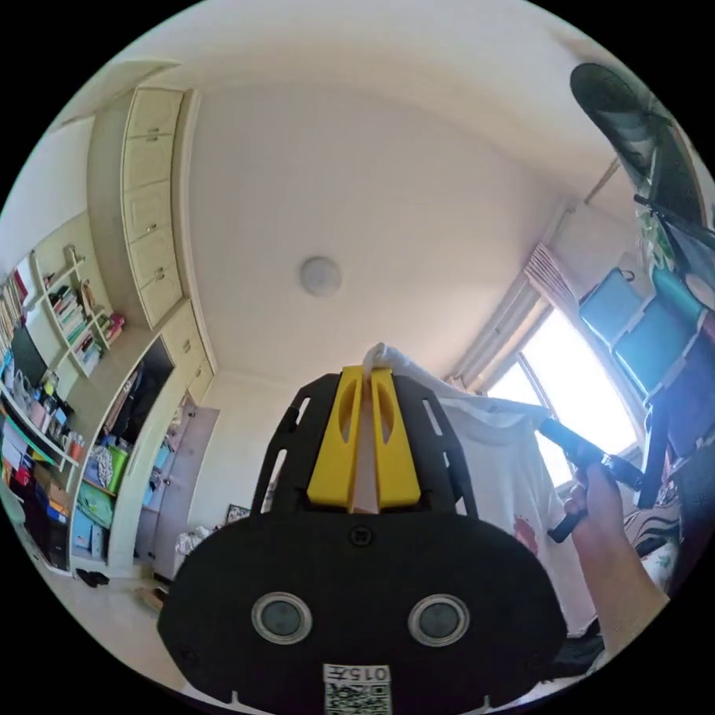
The range from the camera to the point at column 230, row 394 is 3.13 m.
Of the point at column 257, row 379 and the point at column 224, row 419, the one with the larger depth is the point at column 257, row 379.
The point at column 245, row 413 lies at roughly 3.00 m from the camera.
The distance from the camera to the point at column 209, row 453 is 2.43 m.
Relative to the camera, the point at column 193, row 404 sits at a depth of 2.74 m.
The point at column 233, row 421 has a depth from the camera of 2.85 m.
